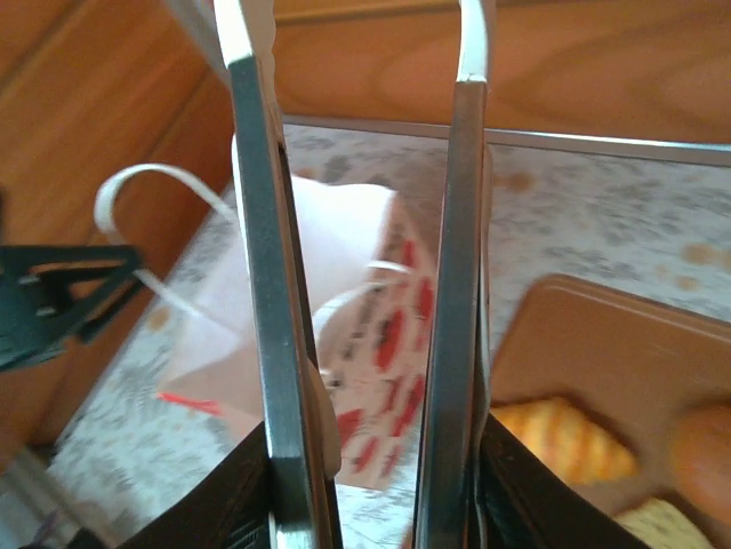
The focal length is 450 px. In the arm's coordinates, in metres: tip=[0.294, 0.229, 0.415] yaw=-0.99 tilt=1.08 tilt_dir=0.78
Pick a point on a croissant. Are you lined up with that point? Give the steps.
Croissant: at (583, 454)
Spot straight below the gripper: (376, 427)
Error right in the image ≈ 0.060 m
Error up in the image ≈ 0.053 m (measured in the arm's xy plane; from this camera angle, the point appears below the landing spot)
Image right, in the arm's axes = (cos(yaw), sin(yaw)) = (cos(-0.99), sin(-0.99)) = (0.549, -0.836)
Image up, in the arm's axes = (-sin(yaw), cos(yaw)) = (0.836, 0.549)
Move = error right · image right + error up · image up = 0.060 · (0.549, -0.836) + 0.053 · (0.836, 0.549) = (0.077, -0.021) m
Target = tip + move = (0.294, 0.229) + (0.077, -0.021) = (0.371, 0.208) m
Distance to move = √(0.077² + (-0.021)²) = 0.080 m
Lined up (within 0.02 m)? 0.080 ≥ 0.02, so no
